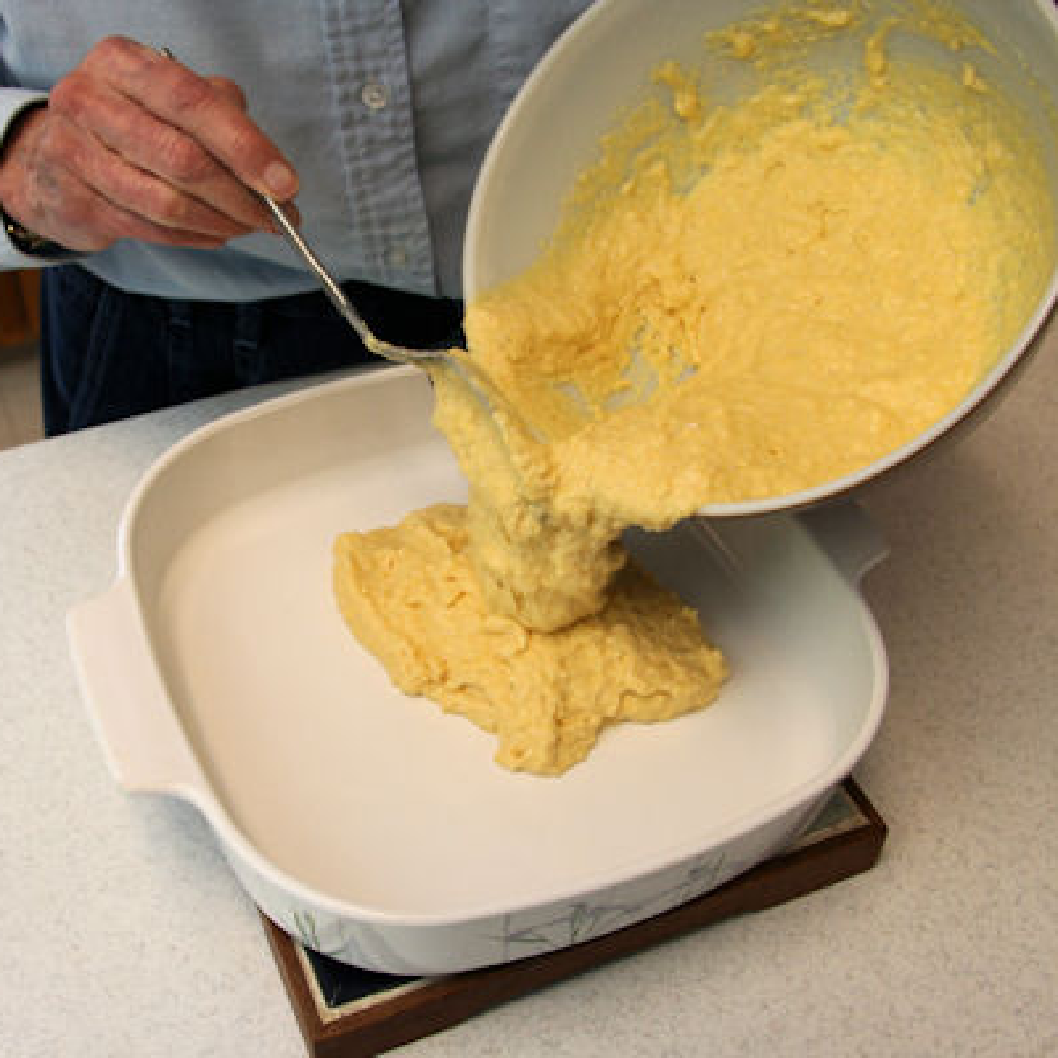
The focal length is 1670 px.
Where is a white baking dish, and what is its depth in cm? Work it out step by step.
Pixel: (411, 773)
Edge pixels: (70, 630), (839, 773)
Size in the image = sqrt((839 - 70)^2 + (773 - 630)^2) = 782 px
Real size: about 31.0 cm
Distance from the camera = focal length * real size / size in the image = 1670 * 31.0 / 782 = 66.2 cm
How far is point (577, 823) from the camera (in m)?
0.641
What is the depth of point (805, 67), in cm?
66.1
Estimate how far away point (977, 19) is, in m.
0.600
